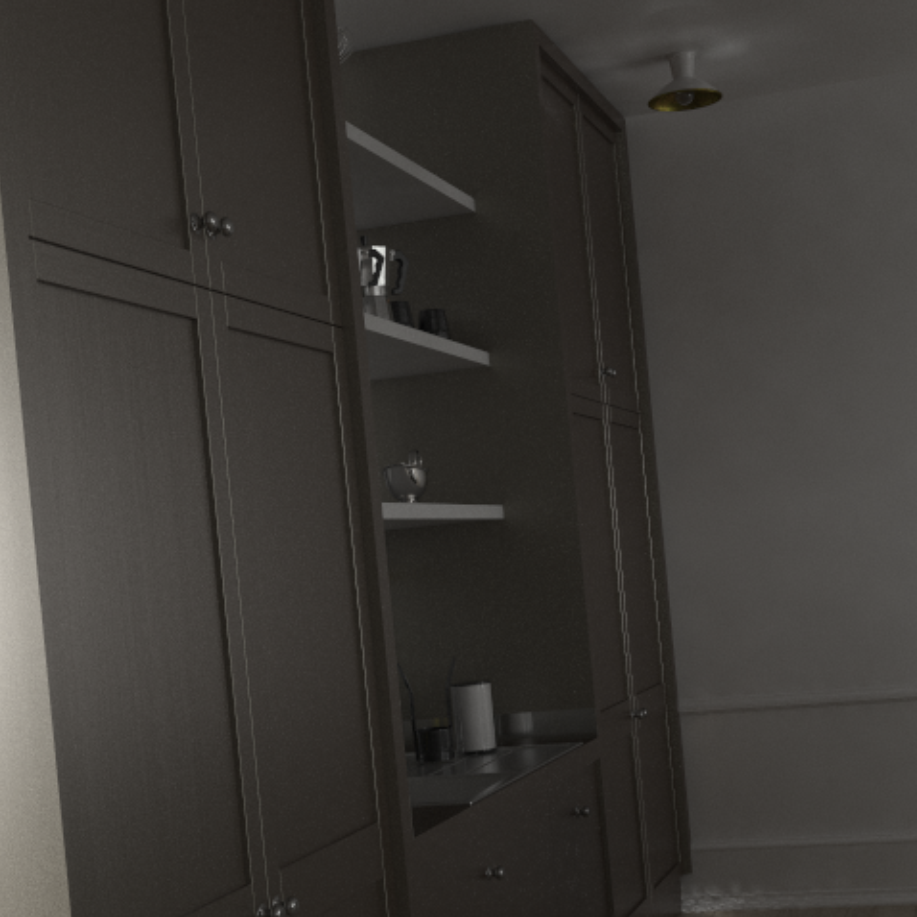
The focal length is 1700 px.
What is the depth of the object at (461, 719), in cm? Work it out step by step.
Edges: (452, 663), (465, 756)
Actual span ≈ 21.6 cm
Apparent span = √((465 − 452)² + (756 − 663)²) = 94 px
Depth = focal length × actual span / apparent span = 1700 × 21.6 / 94 = 390.6 cm
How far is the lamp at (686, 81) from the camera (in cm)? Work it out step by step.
Edges: (650, 99), (721, 98)
Actual span ≈ 18.8 cm
Apparent span = √((721 − 650)² + (99 − 98)²) = 71 px
Depth = focal length × actual span / apparent span = 1700 × 18.8 / 71 = 450.1 cm
